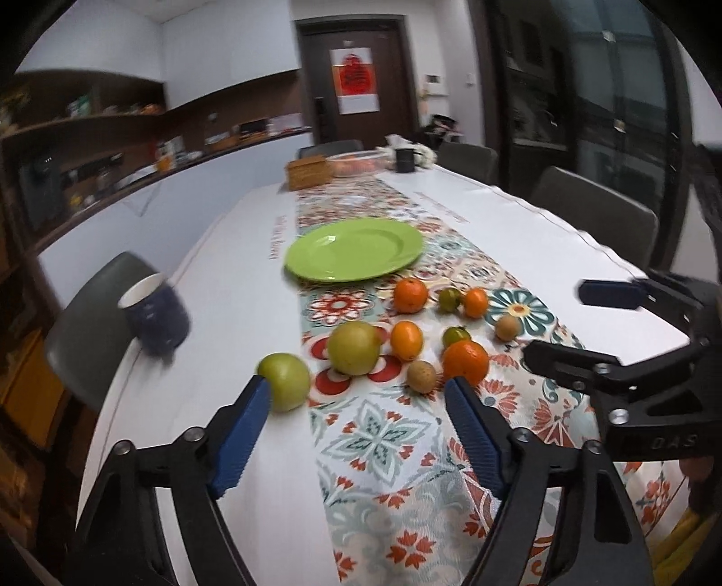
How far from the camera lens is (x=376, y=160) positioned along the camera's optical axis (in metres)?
1.001

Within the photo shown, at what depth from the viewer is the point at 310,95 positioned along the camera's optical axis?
181.4 centimetres

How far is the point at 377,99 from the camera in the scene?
2008mm

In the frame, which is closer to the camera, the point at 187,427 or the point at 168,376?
the point at 187,427

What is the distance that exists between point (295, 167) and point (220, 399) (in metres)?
0.897

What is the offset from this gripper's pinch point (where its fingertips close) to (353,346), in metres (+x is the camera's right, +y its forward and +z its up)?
(-0.004, 0.097, 0.002)

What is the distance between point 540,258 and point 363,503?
0.428 m

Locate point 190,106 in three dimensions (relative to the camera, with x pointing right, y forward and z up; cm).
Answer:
(-132.5, 145.8, 158.2)

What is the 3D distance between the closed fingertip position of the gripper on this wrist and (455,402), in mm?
48

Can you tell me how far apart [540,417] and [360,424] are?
15.5cm

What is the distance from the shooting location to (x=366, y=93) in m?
1.961

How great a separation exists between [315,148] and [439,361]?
4.873 ft

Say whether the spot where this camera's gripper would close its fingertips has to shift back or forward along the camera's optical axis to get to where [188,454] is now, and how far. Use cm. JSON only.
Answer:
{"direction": "back", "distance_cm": 6.9}

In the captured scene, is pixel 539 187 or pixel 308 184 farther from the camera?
pixel 308 184

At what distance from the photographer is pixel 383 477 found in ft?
0.566

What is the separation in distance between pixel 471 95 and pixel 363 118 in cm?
99.2

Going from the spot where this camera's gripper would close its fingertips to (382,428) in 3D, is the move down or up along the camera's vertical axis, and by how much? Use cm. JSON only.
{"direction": "down", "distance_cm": 6.3}

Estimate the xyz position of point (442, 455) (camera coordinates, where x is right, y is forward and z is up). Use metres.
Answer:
(0.063, 0.179, -0.111)

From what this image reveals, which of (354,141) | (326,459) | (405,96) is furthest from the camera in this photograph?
(405,96)

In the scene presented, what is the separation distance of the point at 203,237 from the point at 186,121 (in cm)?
190.0

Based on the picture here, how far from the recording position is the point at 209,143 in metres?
1.700

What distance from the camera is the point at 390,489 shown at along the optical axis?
0.164 m

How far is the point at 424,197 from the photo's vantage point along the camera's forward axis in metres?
0.676

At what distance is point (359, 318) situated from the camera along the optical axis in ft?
1.047

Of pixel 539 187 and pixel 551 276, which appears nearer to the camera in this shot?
pixel 551 276

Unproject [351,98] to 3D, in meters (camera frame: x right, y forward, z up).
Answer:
(-0.054, 1.966, 1.863)

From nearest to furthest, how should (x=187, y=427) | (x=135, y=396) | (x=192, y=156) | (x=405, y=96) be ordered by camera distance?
(x=187, y=427), (x=135, y=396), (x=192, y=156), (x=405, y=96)
